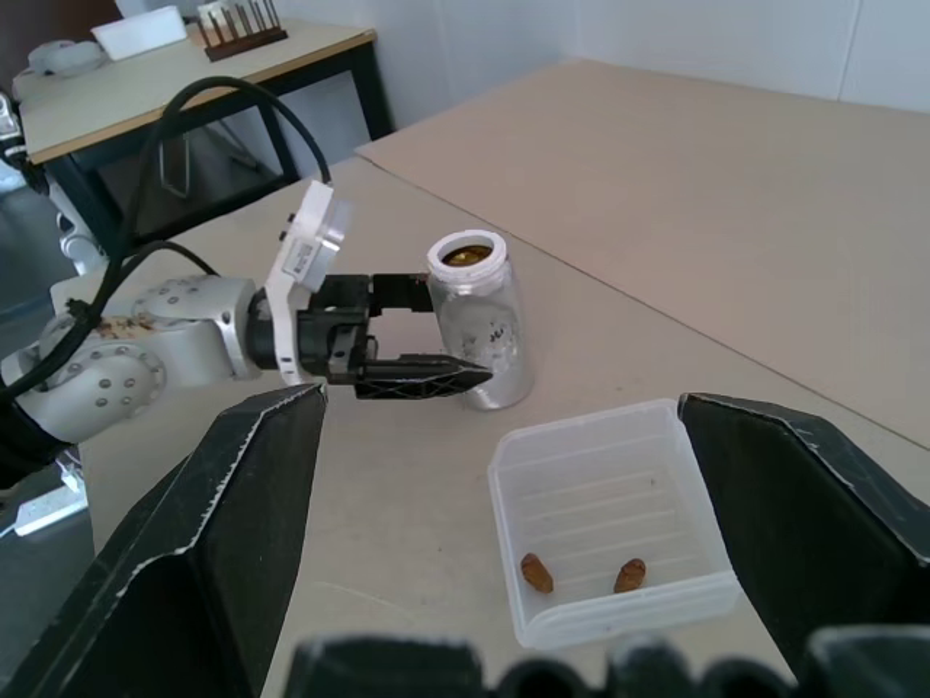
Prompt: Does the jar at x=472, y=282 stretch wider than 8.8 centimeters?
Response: No

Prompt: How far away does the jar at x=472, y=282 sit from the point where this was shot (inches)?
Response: 12.9 inches

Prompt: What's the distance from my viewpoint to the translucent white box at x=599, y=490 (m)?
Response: 0.319 meters

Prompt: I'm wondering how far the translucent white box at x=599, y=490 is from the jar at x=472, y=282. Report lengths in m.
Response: 0.137 meters

